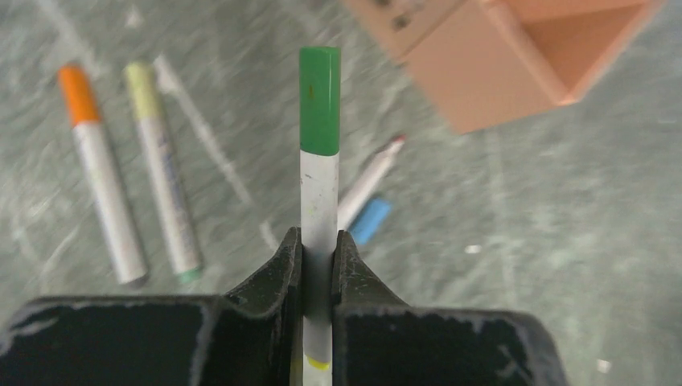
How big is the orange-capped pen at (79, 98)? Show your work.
Physical size ≈ 3.0 cm
Endpoints: (69, 65), (86, 121)
Size in pixels = sqrt((86 - 69)^2 + (121 - 65)^2) = 59 px
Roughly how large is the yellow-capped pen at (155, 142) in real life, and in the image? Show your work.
Physical size ≈ 12.3 cm
Endpoints: (136, 61), (190, 281)
Size in pixels = sqrt((190 - 136)^2 + (281 - 61)^2) = 227 px
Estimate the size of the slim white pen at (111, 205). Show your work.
Physical size ≈ 12.3 cm
Endpoints: (68, 65), (136, 287)
Size in pixels = sqrt((136 - 68)^2 + (287 - 65)^2) = 232 px
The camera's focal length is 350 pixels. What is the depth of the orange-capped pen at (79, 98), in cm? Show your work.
Distance from the camera = focal length * physical size / size in pixels = 350 * 3.0 / 59 = 17.8 cm
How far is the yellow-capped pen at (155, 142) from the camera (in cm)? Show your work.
Distance from the camera = focal length * physical size / size in pixels = 350 * 12.3 / 227 = 19.0 cm
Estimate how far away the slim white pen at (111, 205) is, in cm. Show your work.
Distance from the camera = focal length * physical size / size in pixels = 350 * 12.3 / 232 = 18.6 cm
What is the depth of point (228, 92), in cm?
20.6
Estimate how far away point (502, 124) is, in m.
0.26
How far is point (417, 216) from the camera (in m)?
0.24
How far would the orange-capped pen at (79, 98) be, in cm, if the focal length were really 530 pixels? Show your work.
Distance from the camera = focal length * physical size / size in pixels = 530 * 3.0 / 59 = 26.9 cm
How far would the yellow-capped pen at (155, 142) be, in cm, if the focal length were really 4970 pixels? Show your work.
Distance from the camera = focal length * physical size / size in pixels = 4970 * 12.3 / 227 = 269.3 cm
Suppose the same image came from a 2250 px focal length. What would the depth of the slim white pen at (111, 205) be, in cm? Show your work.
Distance from the camera = focal length * physical size / size in pixels = 2250 * 12.3 / 232 = 119.3 cm
